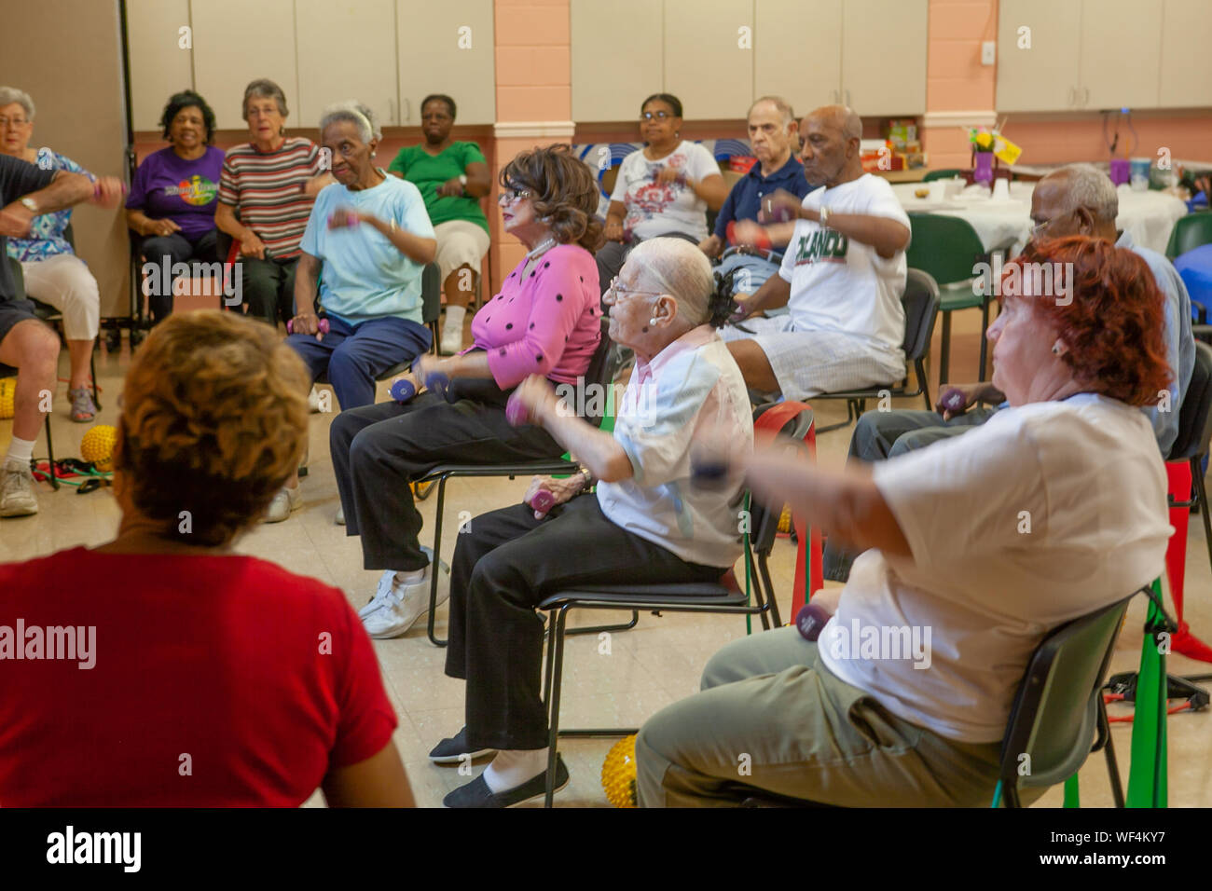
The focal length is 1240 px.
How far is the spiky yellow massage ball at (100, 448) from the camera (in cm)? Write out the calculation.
Opposite edges: (101, 424), (101, 471)
Actual span ≈ 17.6 cm
Apparent span = 471 - 424 = 47 px
Distance from the camera = focal length × actual span / apparent span = 1240 × 17.6 / 47 = 464.3 cm
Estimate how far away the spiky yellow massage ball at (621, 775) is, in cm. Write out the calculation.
Opposite edges: (622, 737), (623, 808)
Actual span ≈ 13.5 cm
Apparent span = √((623 - 622)² + (808 - 737)²) = 71 px
Distance from the camera = focal length × actual span / apparent span = 1240 × 13.5 / 71 = 235.8 cm
